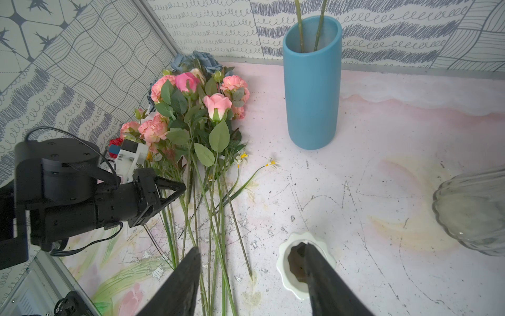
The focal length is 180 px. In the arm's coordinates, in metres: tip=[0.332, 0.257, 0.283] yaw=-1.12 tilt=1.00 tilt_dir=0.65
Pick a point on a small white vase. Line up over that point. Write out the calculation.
Small white vase: at (284, 262)
Where the gripper would land: (277, 257)
Offset right in the picture ≈ 0.006 m
Offset up in the picture ≈ -0.004 m
Picture right, in the arm's axes = (cos(yaw), sin(yaw)) = (cos(-1.12), sin(-1.12)) = (0.436, -0.900)
Picture up, in the arm's axes = (-sin(yaw), cos(yaw)) = (0.900, 0.436)
Move = offset right × picture right + offset up × picture up = 0.006 × (0.436, -0.900) + (-0.004) × (0.900, 0.436) = (-0.001, -0.007) m
New position = tip + move = (0.332, 0.257) + (-0.001, -0.007) = (0.331, 0.250) m
Length of the move = √((-0.001)² + (-0.007)²) = 0.007 m
Lined up before the move (within 0.02 m)? 0.007 < 0.02, so yes
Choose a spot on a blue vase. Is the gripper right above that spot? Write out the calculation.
Blue vase: at (311, 82)
Where the gripper would land: (277, 257)
Offset right in the picture ≈ 0.059 m
Offset up in the picture ≈ 0.191 m
Picture right, in the arm's axes = (cos(yaw), sin(yaw)) = (cos(-1.12), sin(-1.12)) = (0.436, -0.900)
Picture up, in the arm's axes = (-sin(yaw), cos(yaw)) = (0.900, 0.436)
Move = offset right × picture right + offset up × picture up = 0.059 × (0.436, -0.900) + 0.191 × (0.900, 0.436) = (0.198, 0.030) m
New position = tip + move = (0.332, 0.257) + (0.198, 0.030) = (0.530, 0.287) m
Length of the move = √(0.198² + 0.030²) = 0.200 m
Lined up (within 0.02 m)? 0.200 ≥ 0.02, so no
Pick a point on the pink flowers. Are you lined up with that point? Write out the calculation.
Pink flowers: at (217, 105)
Where the gripper would land: (277, 257)
Offset right in the picture ≈ -0.123 m
Offset up in the picture ≈ 0.269 m
Picture right, in the arm's axes = (cos(yaw), sin(yaw)) = (cos(-1.12), sin(-1.12)) = (0.436, -0.900)
Picture up, in the arm's axes = (-sin(yaw), cos(yaw)) = (0.900, 0.436)
Move = offset right × picture right + offset up × picture up = -0.123 × (0.436, -0.900) + 0.269 × (0.900, 0.436) = (0.188, 0.228) m
New position = tip + move = (0.332, 0.257) + (0.188, 0.228) = (0.520, 0.485) m
Length of the move = √(0.188² + 0.228²) = 0.296 m
Lined up (within 0.02 m)? 0.296 ≥ 0.02, so no
